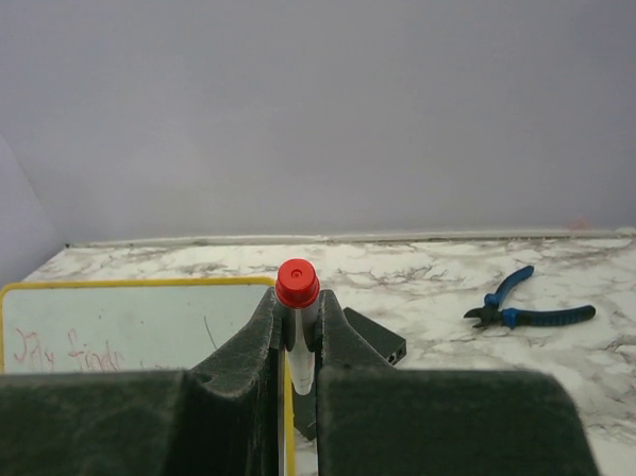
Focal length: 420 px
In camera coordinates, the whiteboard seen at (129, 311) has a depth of 0.368 m.
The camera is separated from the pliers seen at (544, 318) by 0.498 m.
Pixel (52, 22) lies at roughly 0.707 m from the camera.
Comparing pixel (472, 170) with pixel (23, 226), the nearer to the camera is pixel (472, 170).
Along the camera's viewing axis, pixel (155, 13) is 0.661 m out.
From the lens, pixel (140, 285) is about 0.365 m away.
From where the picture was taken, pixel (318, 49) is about 0.636 m away.
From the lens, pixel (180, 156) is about 0.787 m away.
